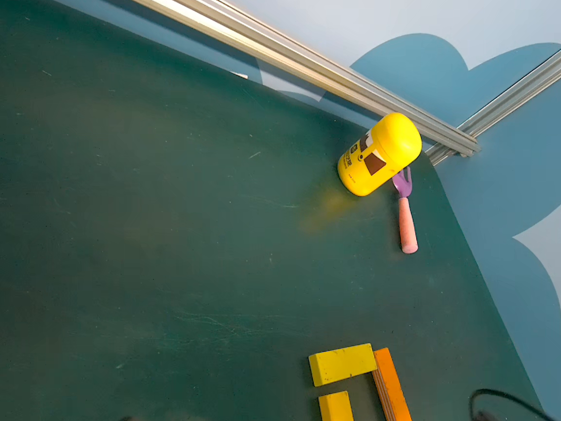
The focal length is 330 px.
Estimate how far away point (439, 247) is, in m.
0.612
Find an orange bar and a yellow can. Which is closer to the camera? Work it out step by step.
Orange bar: pixel (385, 376), depth ≈ 37.3 cm
Yellow can: pixel (388, 148), depth ≈ 43.7 cm
Comparison: 37.3 < 43.7
Answer: orange bar
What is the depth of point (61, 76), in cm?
29.1
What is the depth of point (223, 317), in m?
0.293
